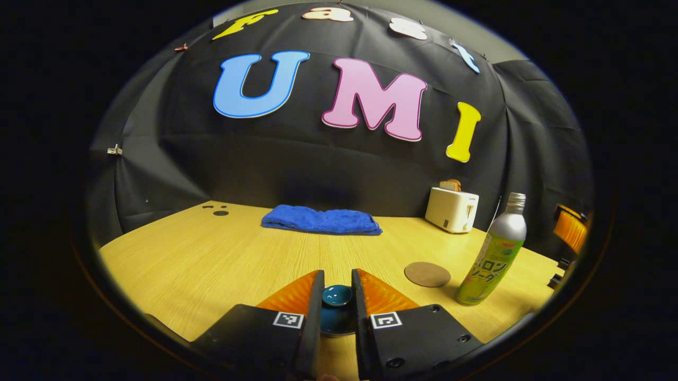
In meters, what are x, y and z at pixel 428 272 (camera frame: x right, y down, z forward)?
(0.177, 0.179, 0.262)

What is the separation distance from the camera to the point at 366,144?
1.840 feet

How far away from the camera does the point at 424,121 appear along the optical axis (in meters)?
0.54

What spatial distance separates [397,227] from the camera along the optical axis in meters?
0.57

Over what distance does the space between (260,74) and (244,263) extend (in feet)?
2.10

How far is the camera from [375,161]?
1.929 ft

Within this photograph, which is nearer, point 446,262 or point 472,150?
point 446,262

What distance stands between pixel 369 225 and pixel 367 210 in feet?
0.56

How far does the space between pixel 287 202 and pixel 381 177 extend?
0.37m

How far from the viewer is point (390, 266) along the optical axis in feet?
0.99

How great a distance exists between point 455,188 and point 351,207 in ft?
1.35

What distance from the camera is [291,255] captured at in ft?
1.05

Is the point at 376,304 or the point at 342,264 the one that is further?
the point at 342,264

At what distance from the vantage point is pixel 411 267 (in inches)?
11.26

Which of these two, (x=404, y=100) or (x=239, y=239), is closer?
(x=239, y=239)

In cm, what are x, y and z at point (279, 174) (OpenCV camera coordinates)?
(-20.6, -7.1, 56.2)

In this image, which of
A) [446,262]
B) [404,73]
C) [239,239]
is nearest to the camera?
[446,262]

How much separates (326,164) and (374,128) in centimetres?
22.3

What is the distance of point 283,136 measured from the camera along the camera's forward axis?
1.683 ft

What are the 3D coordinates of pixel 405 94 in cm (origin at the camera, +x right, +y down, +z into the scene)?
(25.1, -41.4, 49.5)

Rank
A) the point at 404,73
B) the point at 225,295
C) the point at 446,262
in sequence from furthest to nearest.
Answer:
1. the point at 404,73
2. the point at 446,262
3. the point at 225,295

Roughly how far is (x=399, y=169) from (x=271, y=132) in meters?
0.49

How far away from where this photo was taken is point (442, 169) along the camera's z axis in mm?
605
